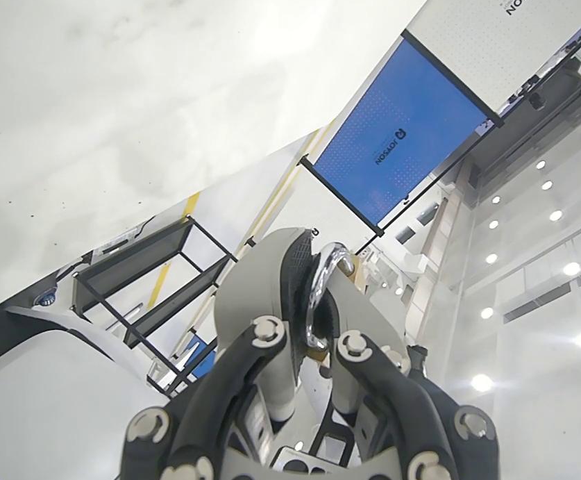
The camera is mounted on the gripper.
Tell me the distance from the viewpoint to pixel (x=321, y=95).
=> about 0.48 meters
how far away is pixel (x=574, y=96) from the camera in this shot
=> about 9.14 meters
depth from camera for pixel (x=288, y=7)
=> about 0.25 meters
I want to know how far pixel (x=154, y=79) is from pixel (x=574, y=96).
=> about 13.09 meters
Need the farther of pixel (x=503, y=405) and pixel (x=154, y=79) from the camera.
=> pixel (x=503, y=405)
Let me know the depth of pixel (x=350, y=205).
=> about 3.48 meters
